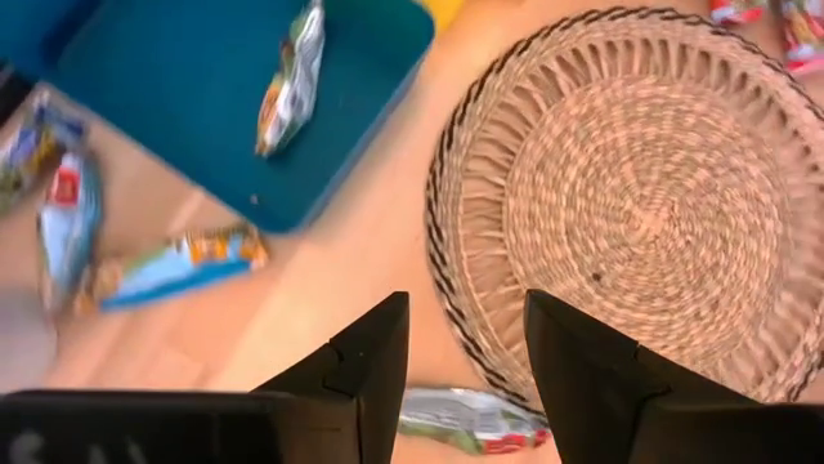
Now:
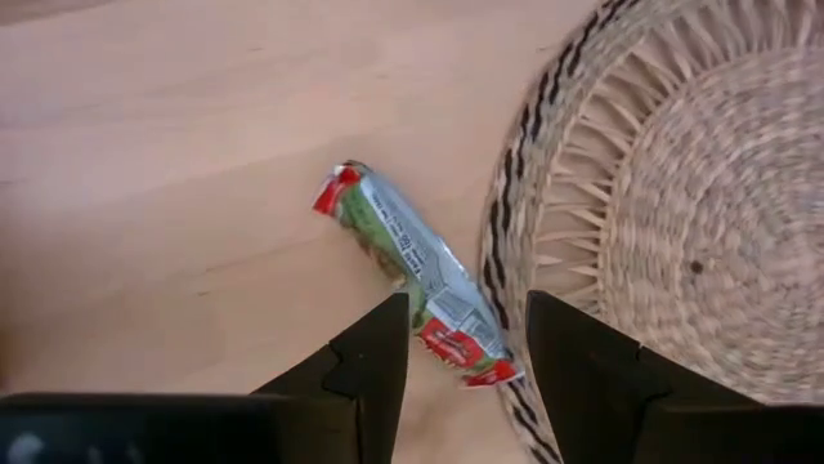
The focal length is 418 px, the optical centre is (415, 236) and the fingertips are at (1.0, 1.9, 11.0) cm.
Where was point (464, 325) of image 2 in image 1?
[503, 430]
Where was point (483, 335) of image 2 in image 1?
[518, 427]
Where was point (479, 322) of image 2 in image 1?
[512, 420]
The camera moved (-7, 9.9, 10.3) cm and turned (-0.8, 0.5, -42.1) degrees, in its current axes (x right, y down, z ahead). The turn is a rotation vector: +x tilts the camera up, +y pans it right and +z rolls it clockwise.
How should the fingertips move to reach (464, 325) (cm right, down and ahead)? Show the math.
In image 1: (503, 430)
Lens distortion: small
With the camera's turn undone = (503, 430) rotated by (0.8, -0.5, 42.1) degrees = (349, 431)
Parallax in x = 349 - 464 = -115 px
Pixels from centre = 349 - 415 = -66 px
Depth = (focal length * move right - pixels from centre * move ahead) / parallax = (418 * (-7) - (-66) * 10.3) / (-115) = (-2926 - (-679.8)) / (-115) = -2246.2 / (-115) = 19.5 cm
Right of the camera = (x - centre x) * depth / focal length = (464 - 415) * 19.5 / 418 = 2.3 cm
Down from the camera = (y - centre y) * depth / focal length = (325 - 236) * 19.5 / 418 = 4.2 cm
Offset = (right, down, depth) - fingertips = (2.3, 4.2, 19.5) - (1.0, 1.9, 11.0) = (1.3, 2.3, 8.5) cm
Between the fingers? no
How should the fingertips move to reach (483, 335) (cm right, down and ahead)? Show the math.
In image 1: (518, 427)
Lens distortion: small
With the camera's turn undone = (518, 427) rotated by (0.8, -0.5, 42.1) degrees = (362, 439)
Parallax in x = 362 - 483 = -121 px
Pixels from centre = 362 - 415 = -53 px
Depth = (focal length * move right - pixels from centre * move ahead) / parallax = (418 * (-7) - (-53) * 10.3) / (-121) = (-2926 - (-545.9)) / (-121) = -2380.1 / (-121) = 19.7 cm
Right of the camera = (x - centre x) * depth / focal length = (483 - 415) * 19.7 / 418 = 3.2 cm
Down from the camera = (y - centre y) * depth / focal length = (335 - 236) * 19.7 / 418 = 4.7 cm
Offset = (right, down, depth) - fingertips = (3.2, 4.7, 19.7) - (1.0, 1.9, 11.0) = (2.2, 2.8, 8.7) cm
Between the fingers? no
